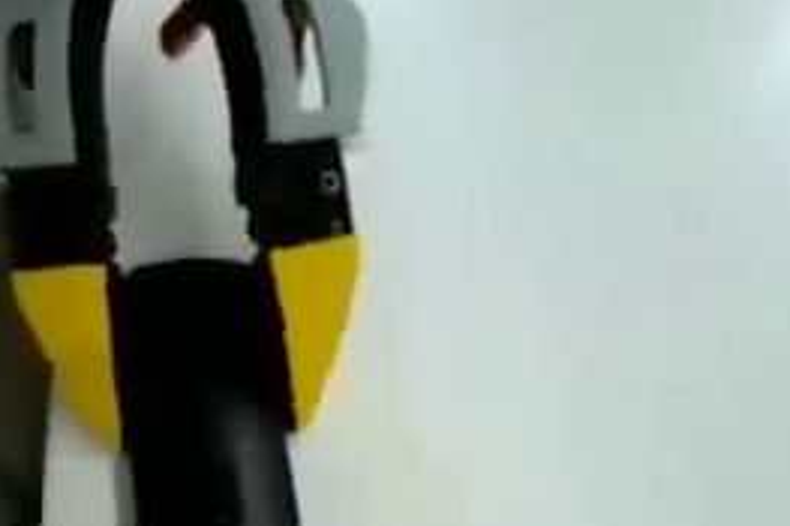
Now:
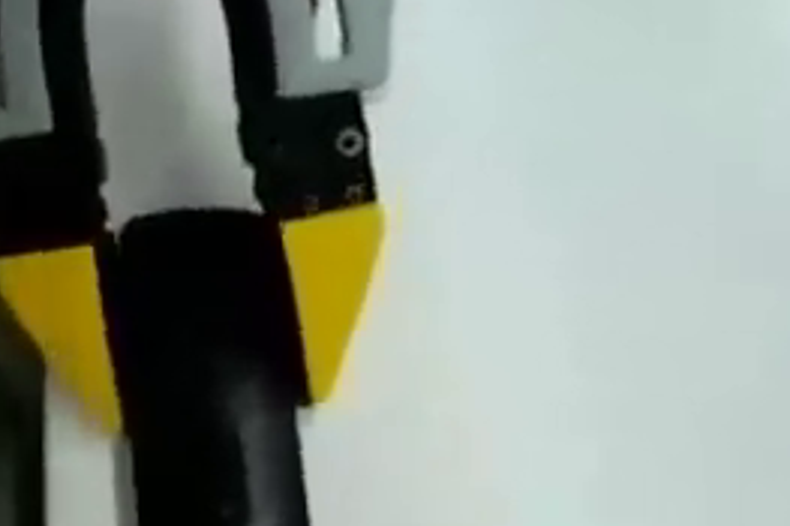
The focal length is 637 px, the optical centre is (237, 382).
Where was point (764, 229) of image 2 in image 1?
[730, 269]
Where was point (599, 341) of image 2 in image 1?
[573, 371]
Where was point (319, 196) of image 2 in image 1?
[304, 229]
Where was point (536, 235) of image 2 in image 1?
[509, 279]
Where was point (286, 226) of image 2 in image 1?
[275, 254]
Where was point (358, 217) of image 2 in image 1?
[339, 248]
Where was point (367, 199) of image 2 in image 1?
[346, 233]
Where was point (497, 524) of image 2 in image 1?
out of view
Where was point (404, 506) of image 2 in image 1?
[391, 522]
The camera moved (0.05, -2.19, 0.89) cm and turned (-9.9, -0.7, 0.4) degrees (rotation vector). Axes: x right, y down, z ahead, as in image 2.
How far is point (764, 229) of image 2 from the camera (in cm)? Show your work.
Same point in image 1: (730, 269)
Lens distortion: too large to triangulate
Depth by eye ≈ 17.3 cm
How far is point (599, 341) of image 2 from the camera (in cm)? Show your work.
Same point in image 1: (573, 371)
Lens distortion: too large to triangulate
Depth by eye ≈ 15.9 cm
